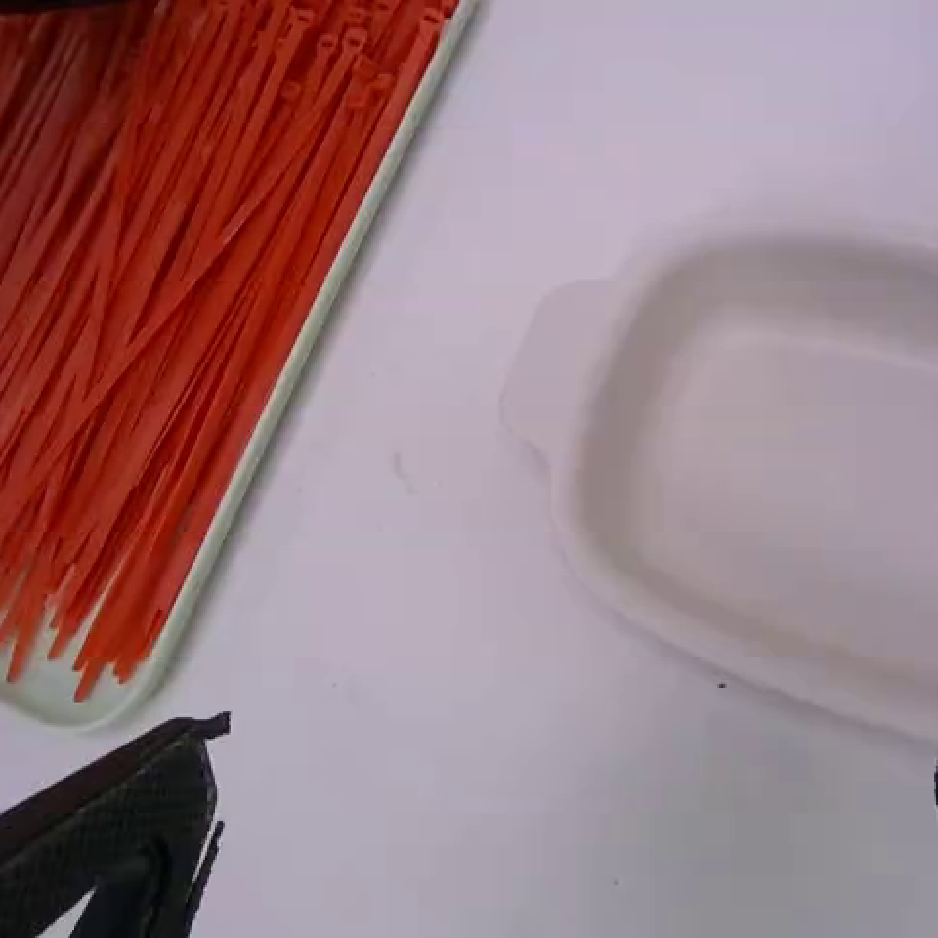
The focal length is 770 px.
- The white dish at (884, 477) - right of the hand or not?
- yes
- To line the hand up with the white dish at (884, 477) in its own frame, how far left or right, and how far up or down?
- right: 101 millimetres and down: 39 millimetres
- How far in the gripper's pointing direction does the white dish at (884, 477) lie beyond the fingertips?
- 161 millimetres
